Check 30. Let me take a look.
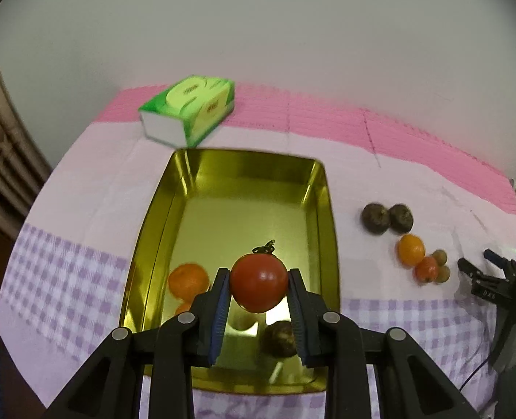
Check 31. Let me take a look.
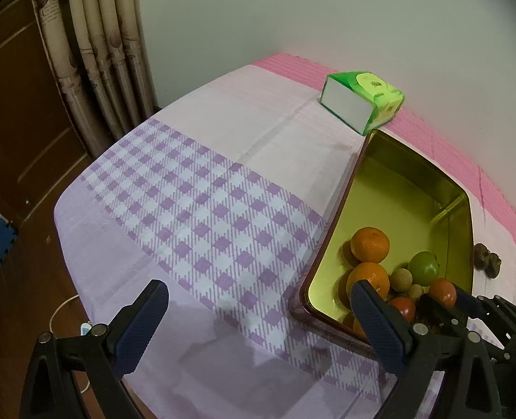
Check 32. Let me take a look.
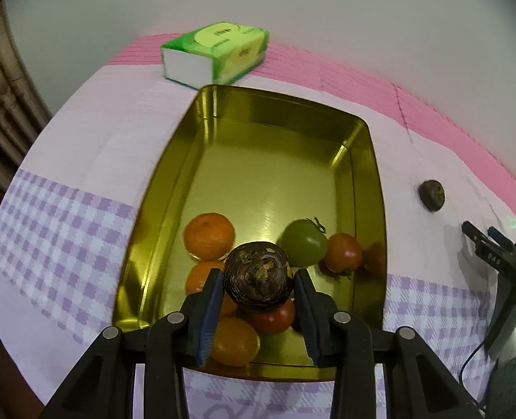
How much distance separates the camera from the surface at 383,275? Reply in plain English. Close to 13.7 centimetres.
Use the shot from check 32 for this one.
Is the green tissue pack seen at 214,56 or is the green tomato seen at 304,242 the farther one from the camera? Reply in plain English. The green tissue pack is further.
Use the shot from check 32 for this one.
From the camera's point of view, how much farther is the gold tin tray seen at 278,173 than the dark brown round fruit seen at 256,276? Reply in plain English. That's about 11.2 centimetres.
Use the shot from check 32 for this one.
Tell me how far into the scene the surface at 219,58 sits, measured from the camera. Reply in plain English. I'd estimate 21.9 centimetres.
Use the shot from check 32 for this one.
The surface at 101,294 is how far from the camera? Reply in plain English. 14.8 centimetres or so.
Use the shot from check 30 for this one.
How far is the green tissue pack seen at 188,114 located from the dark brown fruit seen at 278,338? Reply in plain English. They're about 28.1 centimetres apart.
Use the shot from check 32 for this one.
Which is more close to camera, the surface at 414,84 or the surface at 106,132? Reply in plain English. The nearer one is the surface at 106,132.
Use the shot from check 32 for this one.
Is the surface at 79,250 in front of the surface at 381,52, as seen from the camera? yep
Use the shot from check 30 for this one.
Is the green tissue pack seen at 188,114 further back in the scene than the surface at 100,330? yep
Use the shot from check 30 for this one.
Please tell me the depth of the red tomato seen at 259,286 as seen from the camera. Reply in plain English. 10.2 centimetres.
